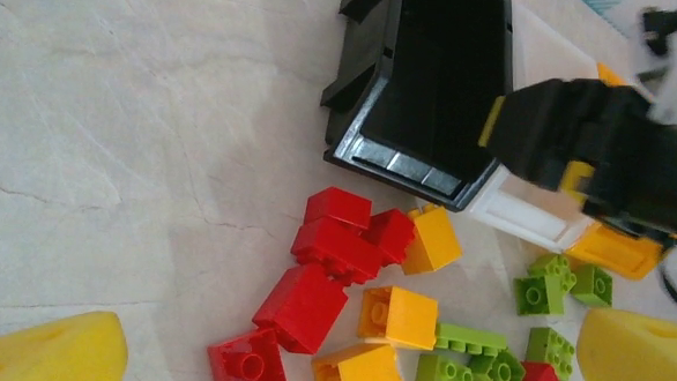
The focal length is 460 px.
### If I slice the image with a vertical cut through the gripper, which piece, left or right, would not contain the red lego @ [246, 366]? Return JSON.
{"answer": "right"}

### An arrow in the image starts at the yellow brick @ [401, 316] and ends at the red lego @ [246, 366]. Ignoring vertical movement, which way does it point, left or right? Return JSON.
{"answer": "left"}

